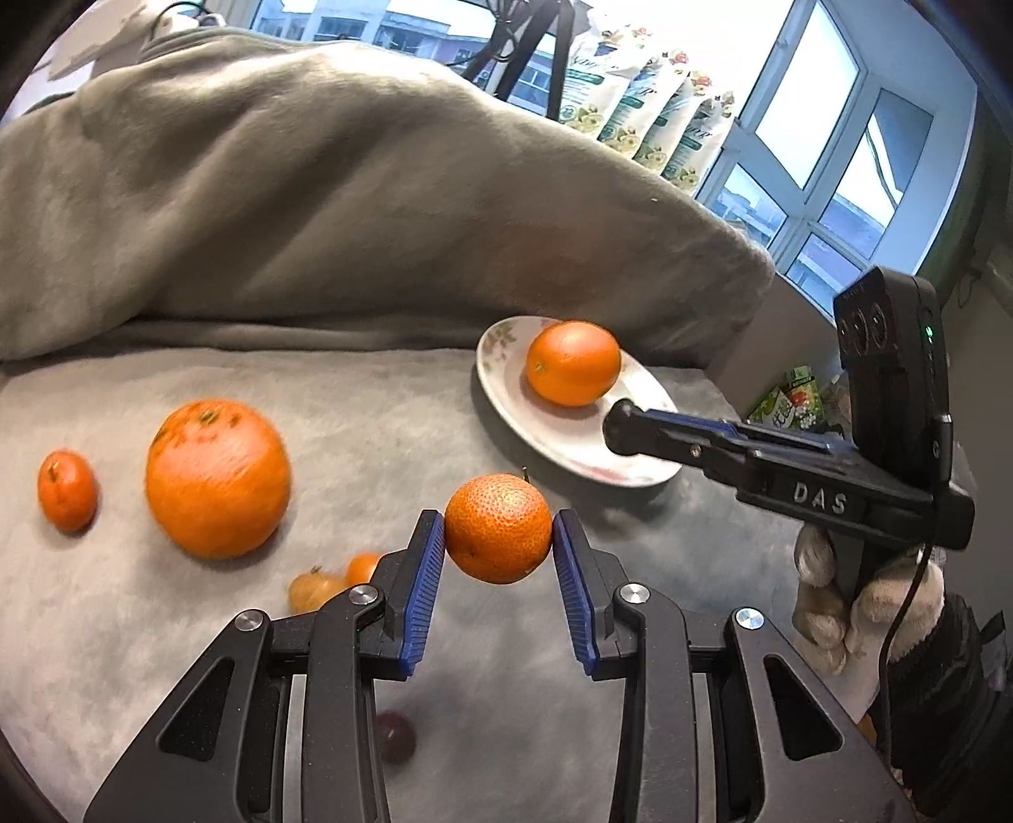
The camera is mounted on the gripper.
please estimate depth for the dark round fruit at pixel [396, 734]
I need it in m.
0.107m
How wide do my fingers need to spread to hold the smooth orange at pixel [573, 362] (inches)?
2.9in
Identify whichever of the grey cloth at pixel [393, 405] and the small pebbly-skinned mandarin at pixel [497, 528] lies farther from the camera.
The grey cloth
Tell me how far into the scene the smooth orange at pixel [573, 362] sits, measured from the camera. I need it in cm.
26.3cm
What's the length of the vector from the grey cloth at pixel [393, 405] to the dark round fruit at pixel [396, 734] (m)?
0.191m
